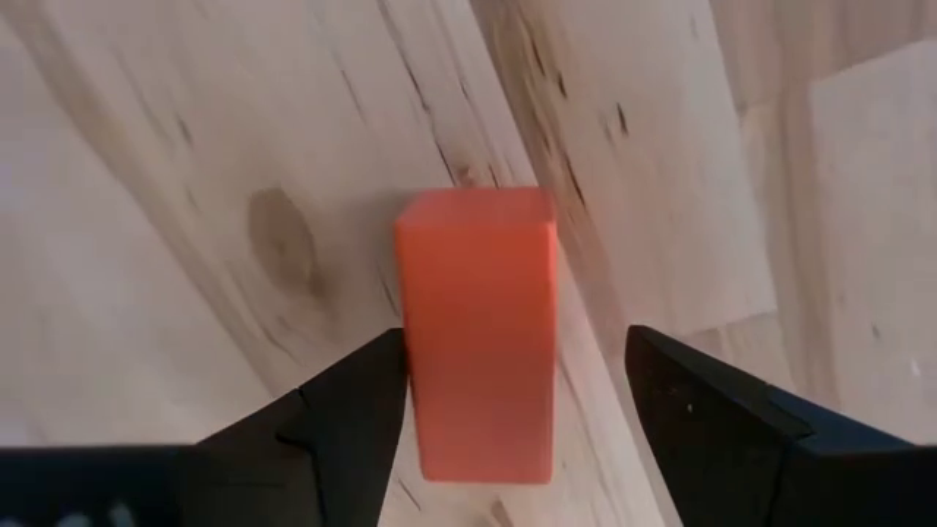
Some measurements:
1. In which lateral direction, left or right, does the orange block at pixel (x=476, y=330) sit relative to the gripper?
left
